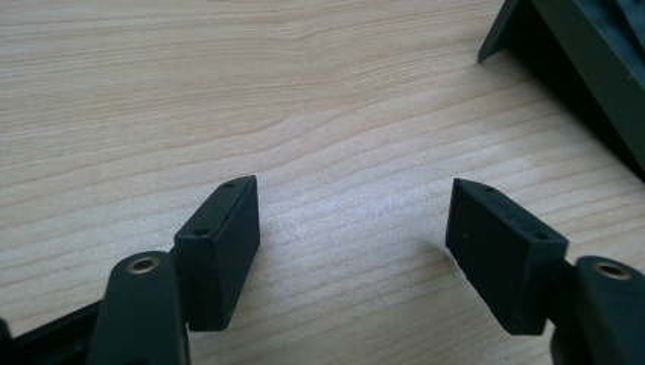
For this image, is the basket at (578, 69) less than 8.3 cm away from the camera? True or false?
false
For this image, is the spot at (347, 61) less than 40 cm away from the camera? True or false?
true
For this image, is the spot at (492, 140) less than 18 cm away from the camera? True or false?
true
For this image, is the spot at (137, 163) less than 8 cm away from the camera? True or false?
false
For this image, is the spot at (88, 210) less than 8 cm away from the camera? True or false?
false
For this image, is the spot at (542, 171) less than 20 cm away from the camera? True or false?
true
